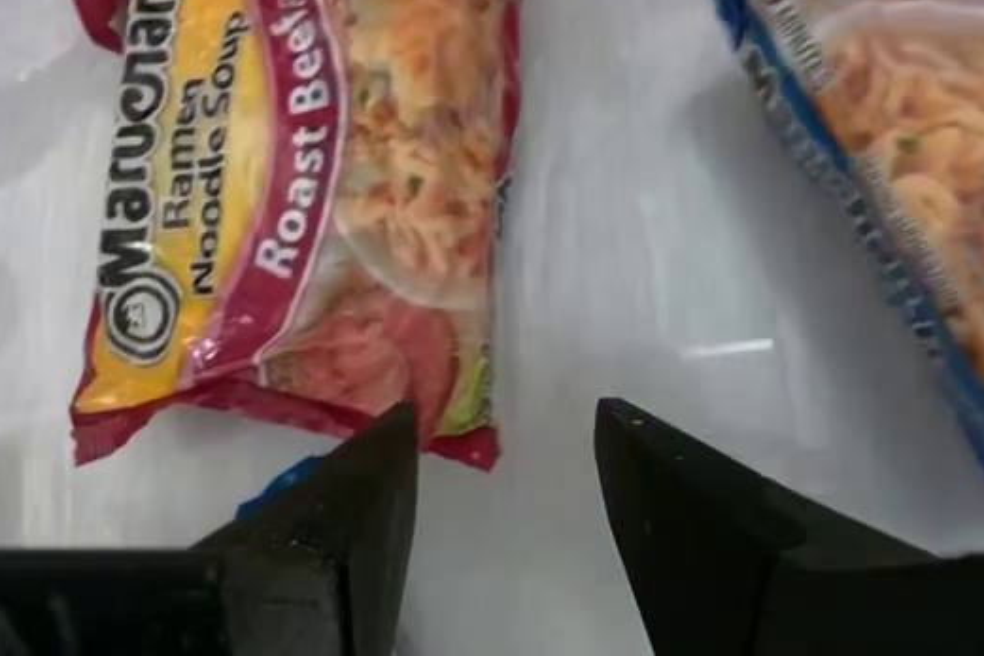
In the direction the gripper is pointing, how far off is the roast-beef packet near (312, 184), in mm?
~32 mm
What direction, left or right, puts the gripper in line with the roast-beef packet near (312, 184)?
left
